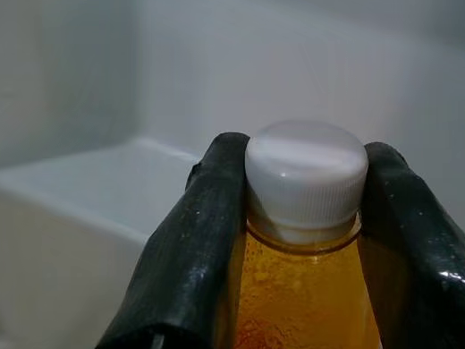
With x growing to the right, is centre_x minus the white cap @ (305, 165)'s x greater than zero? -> No.
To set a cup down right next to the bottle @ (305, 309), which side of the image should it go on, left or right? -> Right.
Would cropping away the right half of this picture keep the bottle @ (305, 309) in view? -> No.
